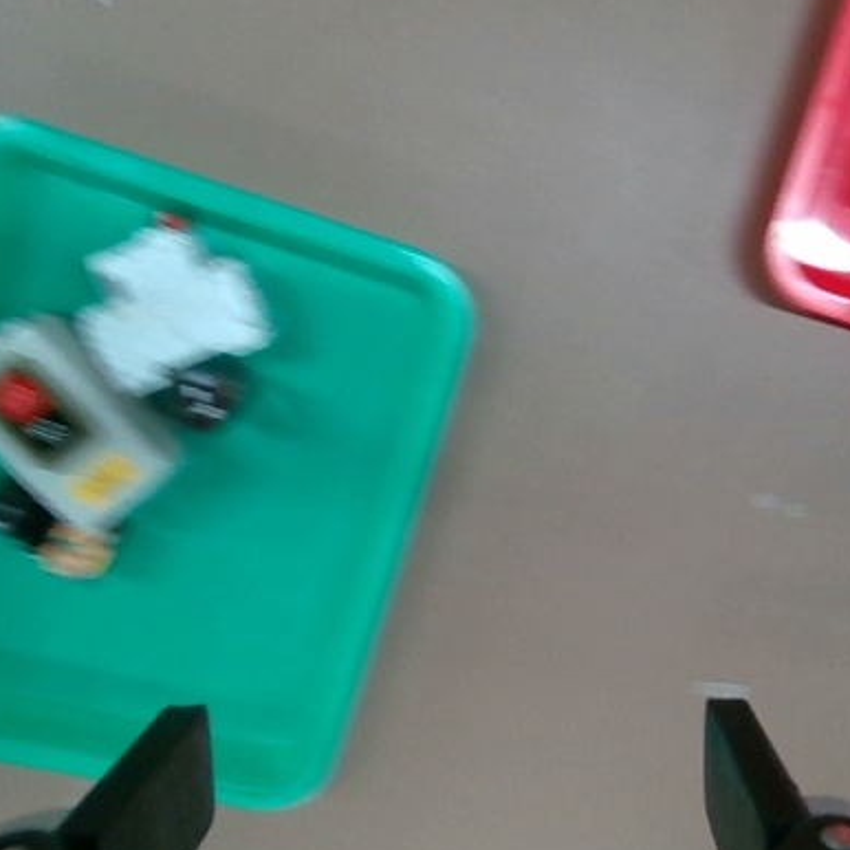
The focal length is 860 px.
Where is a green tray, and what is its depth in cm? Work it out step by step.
Pixel: (241, 602)
Edge pixels: (80, 774), (217, 184)
Apparent span = √((217 - 80)² + (774 - 184)²) = 606 px
Real span ≈ 32.8 cm
Depth = focal length × real span / apparent span = 860 × 32.8 / 606 = 46.5 cm
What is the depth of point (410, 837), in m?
0.538
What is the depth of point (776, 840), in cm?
11.2
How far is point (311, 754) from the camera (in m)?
0.490
